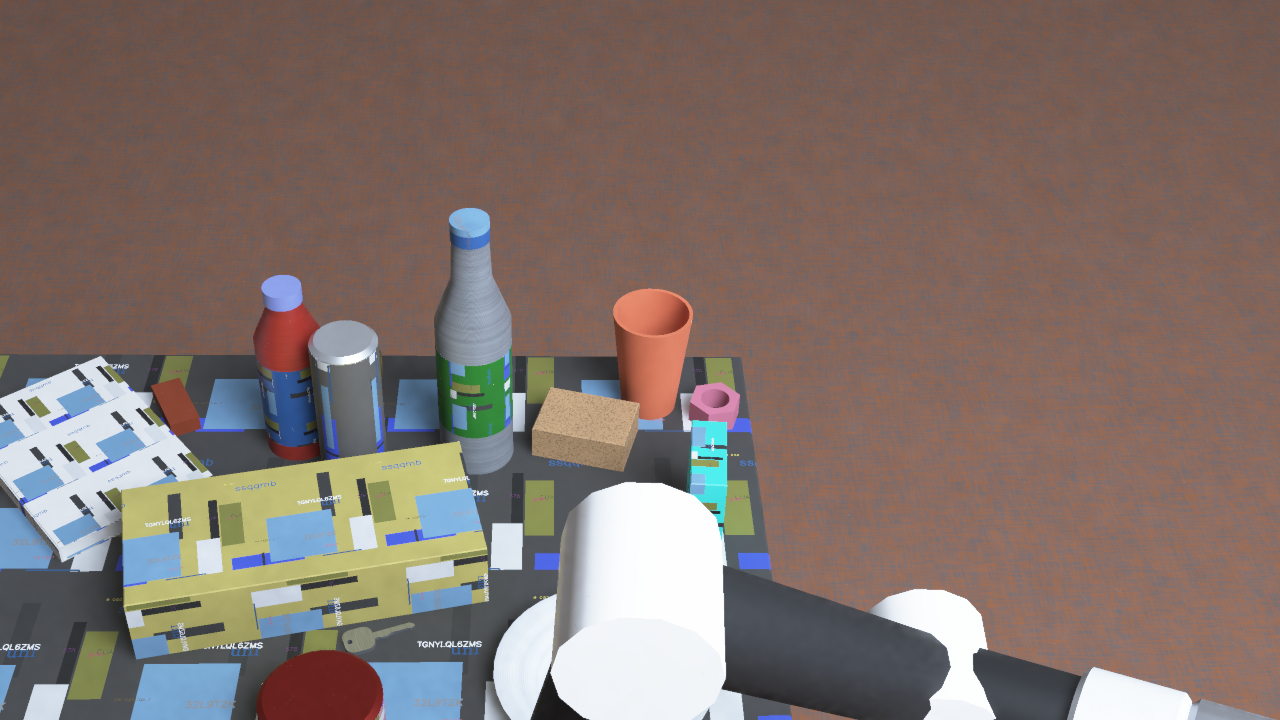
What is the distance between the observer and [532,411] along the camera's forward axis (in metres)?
1.387

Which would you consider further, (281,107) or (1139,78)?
(1139,78)

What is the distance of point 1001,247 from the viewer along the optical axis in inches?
105.78

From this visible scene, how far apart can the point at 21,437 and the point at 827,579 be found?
1.097 metres

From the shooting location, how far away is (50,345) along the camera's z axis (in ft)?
7.863

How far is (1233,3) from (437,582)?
277.8 centimetres

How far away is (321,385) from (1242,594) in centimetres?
136.5

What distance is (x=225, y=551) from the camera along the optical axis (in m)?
1.169

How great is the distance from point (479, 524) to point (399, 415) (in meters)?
0.209

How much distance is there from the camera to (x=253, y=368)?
4.648ft

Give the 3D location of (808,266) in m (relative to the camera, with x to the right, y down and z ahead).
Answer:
(0.272, -0.151, 2.624)

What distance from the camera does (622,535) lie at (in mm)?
590

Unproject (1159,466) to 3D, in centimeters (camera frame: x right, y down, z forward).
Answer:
(73.1, 15.0, 228.5)

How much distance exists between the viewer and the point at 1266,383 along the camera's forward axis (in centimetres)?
243.8

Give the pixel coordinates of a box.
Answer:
(585,429)

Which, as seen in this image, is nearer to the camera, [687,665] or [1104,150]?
[687,665]

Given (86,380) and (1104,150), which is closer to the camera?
(86,380)

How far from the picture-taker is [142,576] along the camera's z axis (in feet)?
3.765
